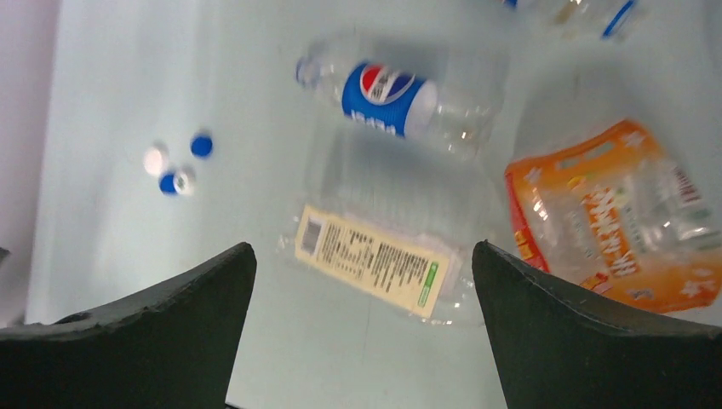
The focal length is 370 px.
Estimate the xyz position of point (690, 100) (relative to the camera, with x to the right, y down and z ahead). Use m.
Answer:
(0.260, -0.084, 0.290)

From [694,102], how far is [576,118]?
82 mm

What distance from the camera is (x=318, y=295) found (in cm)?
41.9

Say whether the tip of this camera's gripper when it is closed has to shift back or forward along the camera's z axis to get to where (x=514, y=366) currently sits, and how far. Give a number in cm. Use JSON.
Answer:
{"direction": "back", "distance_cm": 4.3}

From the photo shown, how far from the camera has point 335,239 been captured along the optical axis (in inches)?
12.64

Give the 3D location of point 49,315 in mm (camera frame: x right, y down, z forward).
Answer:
(-554, 195, 639)

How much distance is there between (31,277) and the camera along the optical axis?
67.0cm

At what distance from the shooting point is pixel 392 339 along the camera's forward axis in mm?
380

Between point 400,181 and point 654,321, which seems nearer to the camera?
point 654,321

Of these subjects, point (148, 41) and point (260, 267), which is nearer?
point (260, 267)

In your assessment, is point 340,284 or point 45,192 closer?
point 340,284

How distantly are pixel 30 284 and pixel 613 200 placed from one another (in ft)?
3.091

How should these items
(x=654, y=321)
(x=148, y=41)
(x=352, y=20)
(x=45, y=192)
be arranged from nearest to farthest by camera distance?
(x=654, y=321)
(x=352, y=20)
(x=148, y=41)
(x=45, y=192)

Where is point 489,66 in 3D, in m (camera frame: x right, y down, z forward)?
(0.122, -0.134, 0.355)

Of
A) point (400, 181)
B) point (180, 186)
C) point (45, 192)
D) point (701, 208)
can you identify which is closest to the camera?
point (701, 208)

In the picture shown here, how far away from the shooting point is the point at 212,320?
0.108 meters

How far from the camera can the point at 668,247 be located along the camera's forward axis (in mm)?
255

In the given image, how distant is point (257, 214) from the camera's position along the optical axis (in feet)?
1.513

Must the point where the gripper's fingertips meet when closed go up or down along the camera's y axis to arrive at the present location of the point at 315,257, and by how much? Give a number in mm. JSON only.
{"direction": "down", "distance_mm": 29}

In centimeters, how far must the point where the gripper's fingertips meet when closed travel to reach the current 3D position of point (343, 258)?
17.0

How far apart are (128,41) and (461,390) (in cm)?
69.5

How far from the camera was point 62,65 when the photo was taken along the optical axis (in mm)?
666

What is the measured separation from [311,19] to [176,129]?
25.4 centimetres

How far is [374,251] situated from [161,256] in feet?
1.242

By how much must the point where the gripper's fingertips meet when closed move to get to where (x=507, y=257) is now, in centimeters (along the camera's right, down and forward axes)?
(4.7, -0.1, -3.1)

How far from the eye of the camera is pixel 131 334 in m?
0.072

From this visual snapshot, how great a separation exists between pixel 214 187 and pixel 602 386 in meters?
0.495
